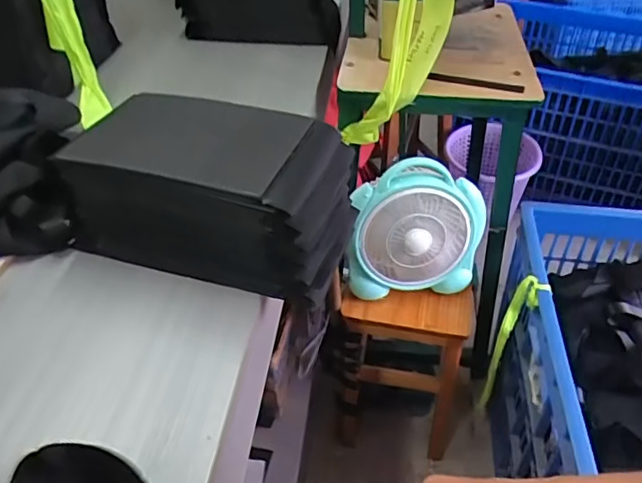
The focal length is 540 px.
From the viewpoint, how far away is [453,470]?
3.655 feet

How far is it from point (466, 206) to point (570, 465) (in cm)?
40.4

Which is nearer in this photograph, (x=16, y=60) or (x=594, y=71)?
(x=16, y=60)

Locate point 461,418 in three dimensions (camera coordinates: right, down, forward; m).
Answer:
(0.324, 0.407, 1.245)

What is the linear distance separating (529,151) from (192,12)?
101.4 centimetres

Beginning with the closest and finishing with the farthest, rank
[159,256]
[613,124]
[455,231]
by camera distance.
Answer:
[159,256] < [455,231] < [613,124]

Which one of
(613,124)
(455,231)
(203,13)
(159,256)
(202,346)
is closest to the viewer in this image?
(202,346)

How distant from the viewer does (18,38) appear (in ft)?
2.622

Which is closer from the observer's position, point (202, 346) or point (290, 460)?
point (202, 346)

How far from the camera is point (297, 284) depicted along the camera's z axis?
53.5 centimetres

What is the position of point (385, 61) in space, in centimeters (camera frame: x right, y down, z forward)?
(11.5, -31.9, 95.9)

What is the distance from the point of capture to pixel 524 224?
107.0 cm

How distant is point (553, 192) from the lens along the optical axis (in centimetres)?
169.8

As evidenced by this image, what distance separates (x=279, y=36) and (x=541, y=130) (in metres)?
0.908

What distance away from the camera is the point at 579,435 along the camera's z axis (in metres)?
0.709

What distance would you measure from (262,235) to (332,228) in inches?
3.65

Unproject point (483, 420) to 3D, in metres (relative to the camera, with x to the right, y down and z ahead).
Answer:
(0.354, 0.387, 1.171)

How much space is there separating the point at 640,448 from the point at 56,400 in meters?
0.761

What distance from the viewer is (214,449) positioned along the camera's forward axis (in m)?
0.443

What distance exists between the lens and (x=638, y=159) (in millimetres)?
1526

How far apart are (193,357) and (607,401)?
67.2 cm

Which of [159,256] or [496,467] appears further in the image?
[496,467]

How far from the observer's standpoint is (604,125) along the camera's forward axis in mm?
1521
